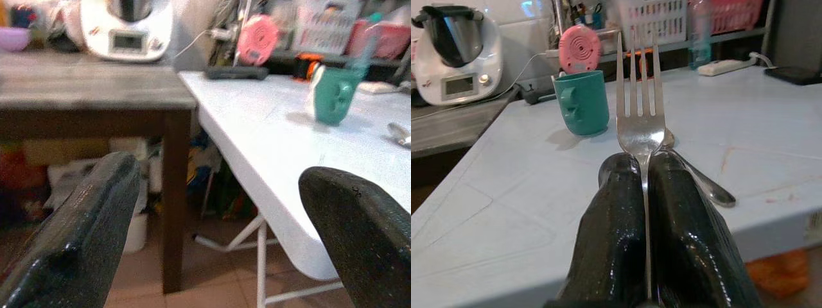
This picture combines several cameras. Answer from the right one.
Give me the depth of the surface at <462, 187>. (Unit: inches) Roughly 13.5 inches from the viewpoint.
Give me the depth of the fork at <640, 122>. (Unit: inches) Roughly 4.7 inches from the viewpoint.
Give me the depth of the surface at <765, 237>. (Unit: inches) Roughly 8.6 inches from the viewpoint.
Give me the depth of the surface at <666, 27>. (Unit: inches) Roughly 34.6 inches from the viewpoint.
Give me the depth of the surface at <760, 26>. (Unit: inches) Roughly 36.7 inches from the viewpoint.
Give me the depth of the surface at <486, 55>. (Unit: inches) Roughly 35.8 inches from the viewpoint.
